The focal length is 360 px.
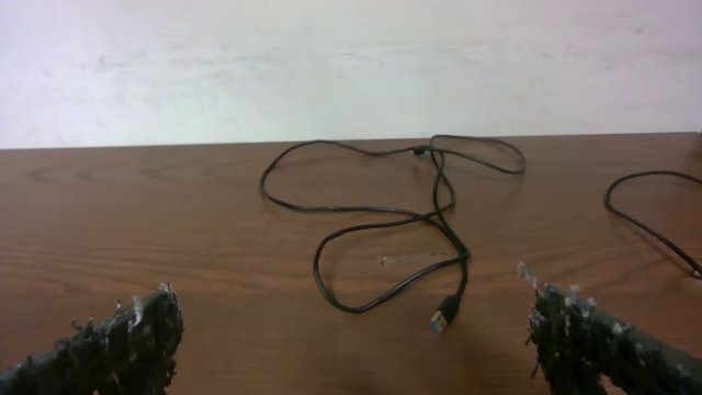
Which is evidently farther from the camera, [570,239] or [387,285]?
[570,239]

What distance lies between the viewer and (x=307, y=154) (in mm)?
576

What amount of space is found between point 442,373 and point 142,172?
513 millimetres

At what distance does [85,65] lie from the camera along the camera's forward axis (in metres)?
0.569

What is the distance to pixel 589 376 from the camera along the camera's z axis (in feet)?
0.222

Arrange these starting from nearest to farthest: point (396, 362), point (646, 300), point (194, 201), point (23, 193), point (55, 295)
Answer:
1. point (396, 362)
2. point (646, 300)
3. point (55, 295)
4. point (194, 201)
5. point (23, 193)

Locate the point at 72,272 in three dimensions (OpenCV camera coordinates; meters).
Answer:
(-0.282, 0.079, 0.362)

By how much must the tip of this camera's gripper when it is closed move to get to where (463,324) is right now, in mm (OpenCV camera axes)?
(94, 69, 193)

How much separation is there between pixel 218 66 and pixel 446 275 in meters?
0.466

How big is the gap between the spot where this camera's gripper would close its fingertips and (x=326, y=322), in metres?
0.214

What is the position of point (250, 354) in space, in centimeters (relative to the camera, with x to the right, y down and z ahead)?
(-7.5, 12.3, 27.3)

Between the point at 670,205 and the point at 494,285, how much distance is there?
273 mm

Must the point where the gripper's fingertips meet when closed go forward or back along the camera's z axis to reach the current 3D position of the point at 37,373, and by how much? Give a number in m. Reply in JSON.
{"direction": "back", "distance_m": 0.034}

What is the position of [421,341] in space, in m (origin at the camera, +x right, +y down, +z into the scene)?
(0.058, 0.114, 0.277)

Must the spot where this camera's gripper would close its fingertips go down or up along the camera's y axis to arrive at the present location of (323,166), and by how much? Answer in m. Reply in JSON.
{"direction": "up", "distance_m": 0.080}

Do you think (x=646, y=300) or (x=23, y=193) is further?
(x=23, y=193)

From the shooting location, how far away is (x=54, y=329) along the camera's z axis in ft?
0.987

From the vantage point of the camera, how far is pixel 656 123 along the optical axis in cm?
57.4

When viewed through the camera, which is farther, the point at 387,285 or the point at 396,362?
the point at 387,285

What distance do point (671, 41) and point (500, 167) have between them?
30.9 cm

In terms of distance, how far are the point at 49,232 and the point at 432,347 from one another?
456 millimetres

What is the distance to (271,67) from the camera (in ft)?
1.827

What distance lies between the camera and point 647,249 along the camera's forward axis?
35.3cm

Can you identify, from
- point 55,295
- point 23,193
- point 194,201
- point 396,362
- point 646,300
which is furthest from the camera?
point 23,193

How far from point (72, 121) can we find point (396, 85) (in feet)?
1.853

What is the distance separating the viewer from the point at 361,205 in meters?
0.444

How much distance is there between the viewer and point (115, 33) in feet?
1.781
